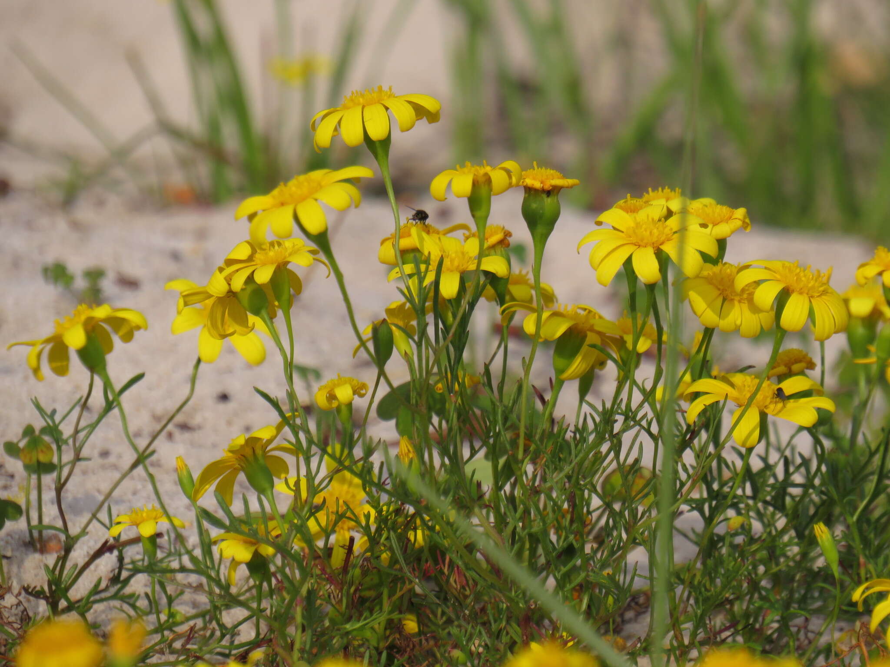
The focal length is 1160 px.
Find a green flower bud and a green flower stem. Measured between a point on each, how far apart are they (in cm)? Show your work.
Green flower bud: pixel (827, 546), depth ≈ 20.0 cm
Green flower stem: pixel (533, 342), depth ≈ 19.7 cm
Difference across the image ≈ 6.2 cm
Depth difference = 20.0 - 19.7 = 0.3 cm
Distance = sqrt(difference across the image^2 + depth difference^2) = sqrt(6.2^2 + 0.3^2) = 6.2 cm
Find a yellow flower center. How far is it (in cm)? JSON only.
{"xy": [803, 279], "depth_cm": 19.5}
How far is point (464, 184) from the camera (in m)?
0.20
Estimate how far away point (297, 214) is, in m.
0.19
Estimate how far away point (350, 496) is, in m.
0.23
